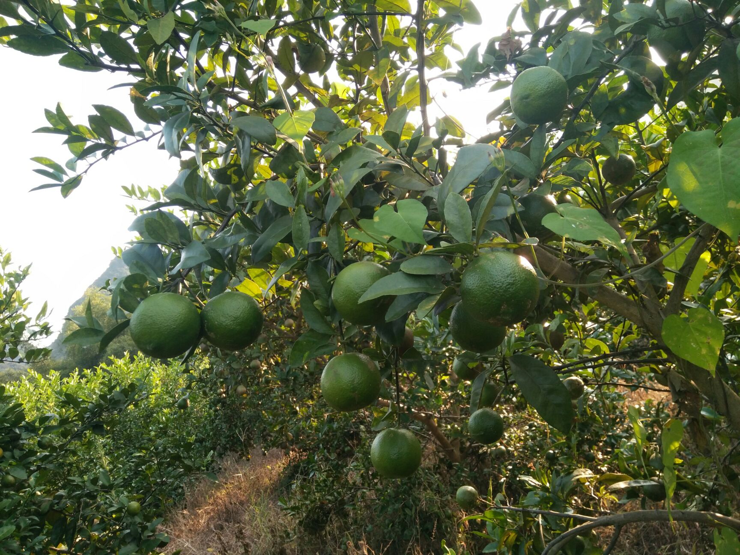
**Set the gripper width for the green citrus fruit at (x=499, y=288): how wide is it (cm)?**
7.2 centimetres

**The green citrus fruit at (x=499, y=288) — depth (cm)?**
53.8 centimetres

**Find the distance between the green citrus fruit at (x=499, y=288) and the green leaf at (x=582, y=225). Report lengths in cm.**
9.7 centimetres

